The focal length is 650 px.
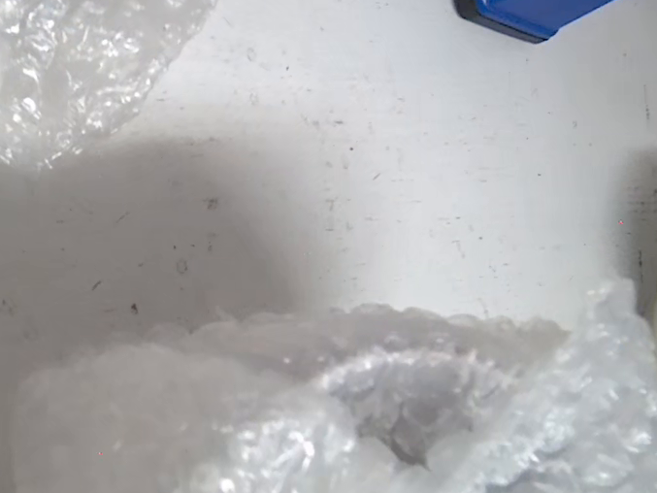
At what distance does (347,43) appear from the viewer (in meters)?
0.25

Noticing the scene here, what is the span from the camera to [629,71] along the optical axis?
0.42 metres

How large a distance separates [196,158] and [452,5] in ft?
0.51

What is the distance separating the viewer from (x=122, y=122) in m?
0.17

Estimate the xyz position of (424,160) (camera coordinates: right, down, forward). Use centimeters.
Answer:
(3.1, -2.9, 27.3)

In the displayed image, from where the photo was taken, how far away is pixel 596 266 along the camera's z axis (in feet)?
1.20

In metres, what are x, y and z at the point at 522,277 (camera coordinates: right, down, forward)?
(0.073, 0.013, 0.314)

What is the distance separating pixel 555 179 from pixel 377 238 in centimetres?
13.1

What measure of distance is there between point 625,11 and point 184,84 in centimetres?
31.4

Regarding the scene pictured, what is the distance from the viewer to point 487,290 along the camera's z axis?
0.963 feet

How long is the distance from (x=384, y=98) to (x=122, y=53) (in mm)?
113

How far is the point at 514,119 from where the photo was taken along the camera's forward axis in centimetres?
32.8

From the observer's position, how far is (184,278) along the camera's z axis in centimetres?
17.8

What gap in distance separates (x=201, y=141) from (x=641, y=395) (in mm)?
116

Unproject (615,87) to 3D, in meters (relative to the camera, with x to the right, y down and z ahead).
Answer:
(0.134, -0.073, 0.408)

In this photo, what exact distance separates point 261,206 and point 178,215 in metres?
0.03

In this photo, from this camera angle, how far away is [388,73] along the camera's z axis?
0.865ft

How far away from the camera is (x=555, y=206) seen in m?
0.34
